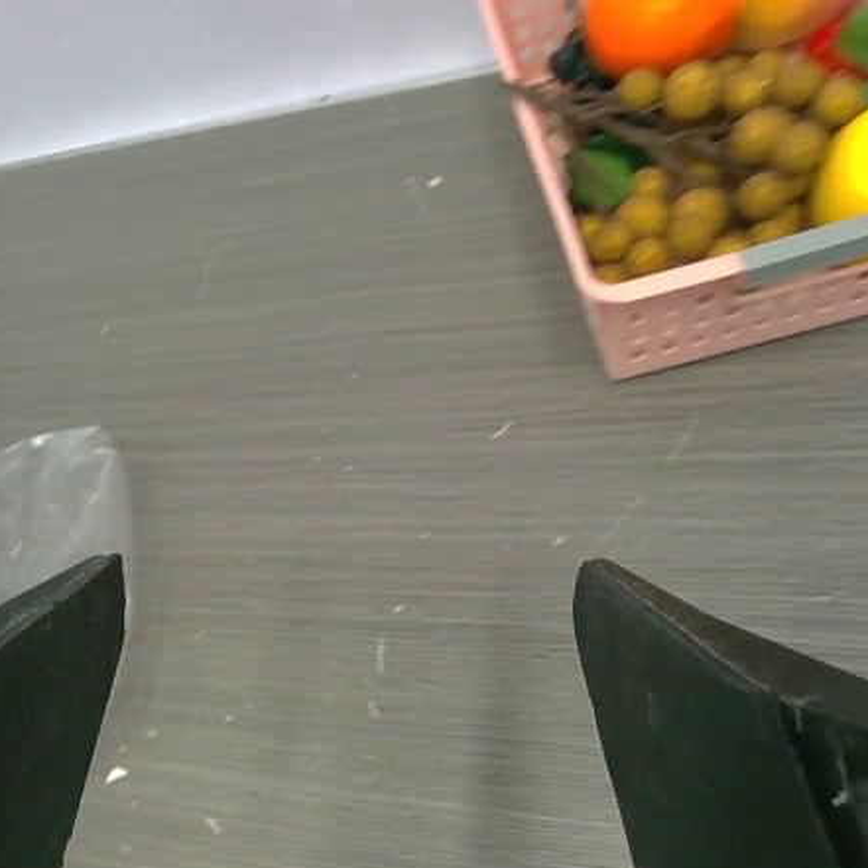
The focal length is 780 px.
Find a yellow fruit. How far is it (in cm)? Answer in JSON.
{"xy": [693, 87], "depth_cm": 38.0}
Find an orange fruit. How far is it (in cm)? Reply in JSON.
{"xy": [658, 34], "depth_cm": 40.4}
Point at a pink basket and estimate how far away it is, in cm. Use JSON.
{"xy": [776, 290], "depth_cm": 34.9}
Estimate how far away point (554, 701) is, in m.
0.348
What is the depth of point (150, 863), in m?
0.376
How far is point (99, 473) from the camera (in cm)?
50.5
